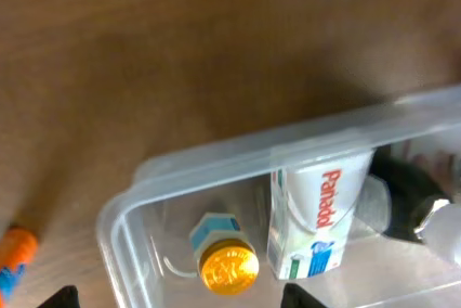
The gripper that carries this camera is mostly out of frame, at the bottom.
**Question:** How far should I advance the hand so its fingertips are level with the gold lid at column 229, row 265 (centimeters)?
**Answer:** 11 cm.

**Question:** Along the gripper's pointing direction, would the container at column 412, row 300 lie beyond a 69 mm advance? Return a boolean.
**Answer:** True

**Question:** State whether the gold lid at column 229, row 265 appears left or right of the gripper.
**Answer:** Right.

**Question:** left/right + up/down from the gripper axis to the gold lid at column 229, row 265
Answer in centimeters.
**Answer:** 3 cm right, then 8 cm down.

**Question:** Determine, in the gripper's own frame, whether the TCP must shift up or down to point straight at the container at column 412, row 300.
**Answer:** Down.

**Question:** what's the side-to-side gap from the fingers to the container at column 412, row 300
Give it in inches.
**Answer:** 7 in right.

